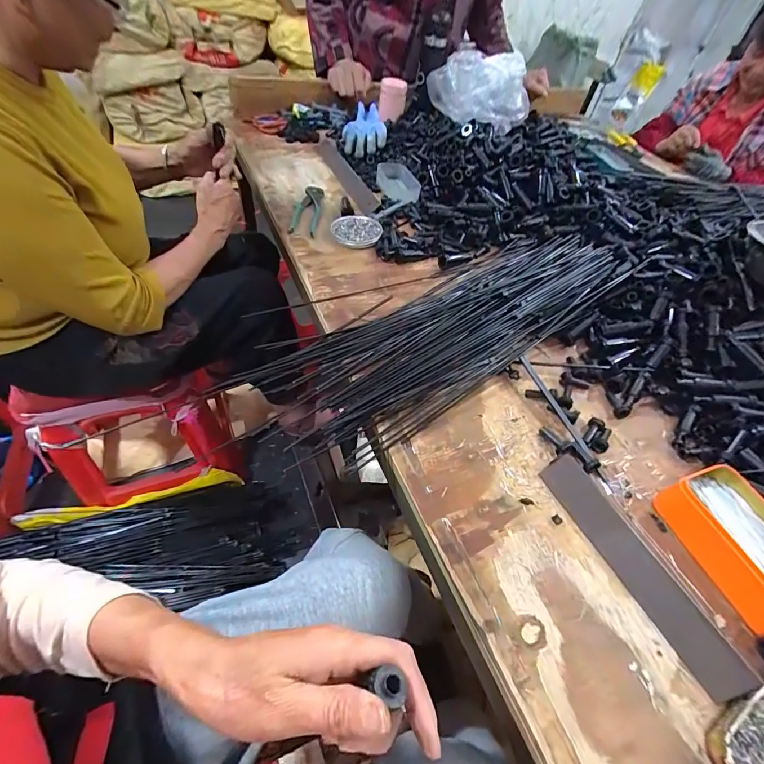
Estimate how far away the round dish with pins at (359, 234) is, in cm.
70.2
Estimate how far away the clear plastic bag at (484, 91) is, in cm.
96.4
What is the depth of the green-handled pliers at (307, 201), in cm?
73.4
